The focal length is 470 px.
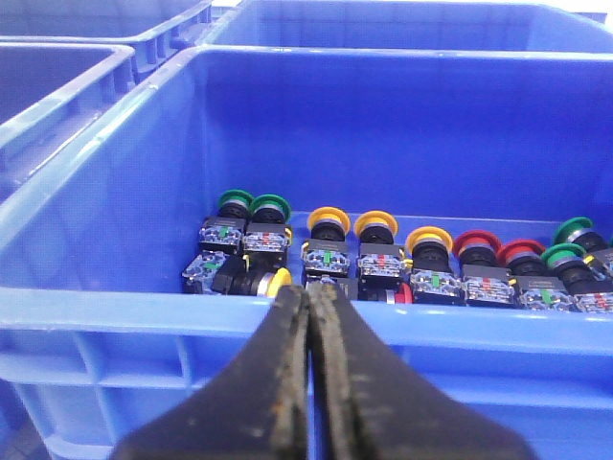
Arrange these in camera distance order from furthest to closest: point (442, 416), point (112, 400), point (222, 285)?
1. point (222, 285)
2. point (112, 400)
3. point (442, 416)

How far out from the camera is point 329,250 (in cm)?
37.2

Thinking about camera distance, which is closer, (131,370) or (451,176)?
(131,370)

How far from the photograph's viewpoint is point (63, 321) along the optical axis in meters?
0.13

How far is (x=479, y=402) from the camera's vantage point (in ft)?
0.51

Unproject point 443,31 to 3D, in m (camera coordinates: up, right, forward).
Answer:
(0.245, 0.187, 0.650)

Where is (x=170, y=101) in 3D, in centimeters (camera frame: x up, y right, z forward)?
(7.4, -9.3, 32.0)

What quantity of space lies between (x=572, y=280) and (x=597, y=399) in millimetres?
222

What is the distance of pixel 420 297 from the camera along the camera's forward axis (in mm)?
344

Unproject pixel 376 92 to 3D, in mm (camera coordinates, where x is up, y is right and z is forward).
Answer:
(100, 59, 401)

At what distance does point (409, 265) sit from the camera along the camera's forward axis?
369 mm

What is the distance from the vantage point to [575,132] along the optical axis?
40.9 centimetres

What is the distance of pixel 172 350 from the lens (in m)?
0.15

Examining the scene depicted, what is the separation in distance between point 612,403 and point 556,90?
305 mm

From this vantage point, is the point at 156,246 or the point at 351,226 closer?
the point at 156,246

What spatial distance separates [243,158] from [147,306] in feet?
1.00

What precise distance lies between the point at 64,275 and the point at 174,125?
15.9cm

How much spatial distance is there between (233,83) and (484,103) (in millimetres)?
213

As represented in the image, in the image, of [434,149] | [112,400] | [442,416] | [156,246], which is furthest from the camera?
[434,149]

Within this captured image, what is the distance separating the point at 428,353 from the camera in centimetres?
14.6

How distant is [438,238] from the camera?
39.4cm

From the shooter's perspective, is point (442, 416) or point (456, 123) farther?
point (456, 123)

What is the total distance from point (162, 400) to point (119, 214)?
0.387 ft
